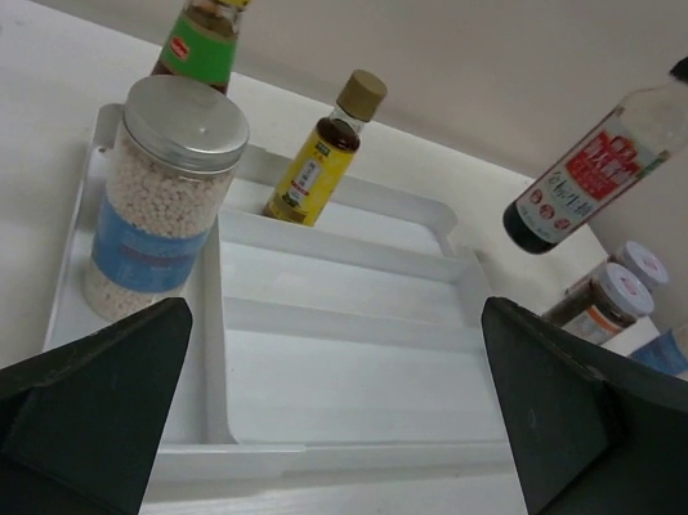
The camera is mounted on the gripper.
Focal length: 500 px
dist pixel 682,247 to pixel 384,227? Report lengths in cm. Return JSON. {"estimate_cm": 50.9}
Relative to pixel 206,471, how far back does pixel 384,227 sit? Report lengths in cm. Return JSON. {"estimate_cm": 24.7}
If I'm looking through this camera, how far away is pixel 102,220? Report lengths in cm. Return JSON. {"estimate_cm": 26.8}
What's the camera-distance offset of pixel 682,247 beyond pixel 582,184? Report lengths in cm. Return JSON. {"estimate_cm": 30.0}
